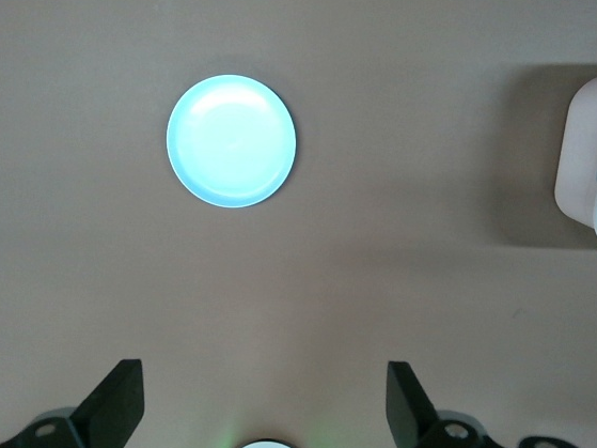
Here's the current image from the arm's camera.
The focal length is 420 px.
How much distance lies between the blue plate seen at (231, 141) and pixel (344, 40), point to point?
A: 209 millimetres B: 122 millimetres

A: 209 millimetres

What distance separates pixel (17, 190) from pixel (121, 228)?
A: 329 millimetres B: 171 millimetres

B: 171 millimetres

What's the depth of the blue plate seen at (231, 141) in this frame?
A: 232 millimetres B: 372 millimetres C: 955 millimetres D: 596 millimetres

D: 596 millimetres

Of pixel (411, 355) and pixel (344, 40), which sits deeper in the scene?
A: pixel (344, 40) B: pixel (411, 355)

B: pixel (411, 355)

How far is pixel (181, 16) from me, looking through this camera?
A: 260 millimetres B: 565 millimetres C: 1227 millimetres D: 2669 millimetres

B: 565 millimetres

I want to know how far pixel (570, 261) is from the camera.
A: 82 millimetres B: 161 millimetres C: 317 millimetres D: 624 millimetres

D: 624 millimetres

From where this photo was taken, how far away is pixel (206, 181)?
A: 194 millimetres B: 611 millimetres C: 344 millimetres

B: 611 millimetres

